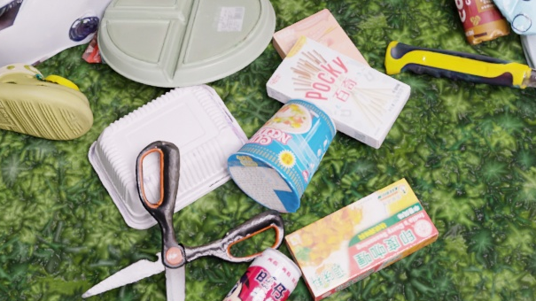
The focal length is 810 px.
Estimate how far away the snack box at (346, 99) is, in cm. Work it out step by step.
Endpoints: (281, 62), (395, 120)
Real size: about 15.6 cm
Apparent size = sqrt((395 - 281)^2 + (120 - 62)^2) = 128 px
Depth = focal length * real size / apparent size = 810 * 15.6 / 128 = 98.7 cm
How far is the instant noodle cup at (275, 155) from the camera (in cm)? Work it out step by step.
Endpoints: (306, 101), (256, 201)
Real size: about 13.0 cm
Apparent size = sqrt((306 - 256)^2 + (201 - 101)^2) = 112 px
Depth = focal length * real size / apparent size = 810 * 13.0 / 112 = 94.0 cm
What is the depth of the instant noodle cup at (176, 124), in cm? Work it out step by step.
Endpoints: (106, 189), (232, 116)
Real size: about 17.3 cm
Apparent size = sqrt((232 - 106)^2 + (189 - 116)^2) = 146 px
Depth = focal length * real size / apparent size = 810 * 17.3 / 146 = 96.0 cm
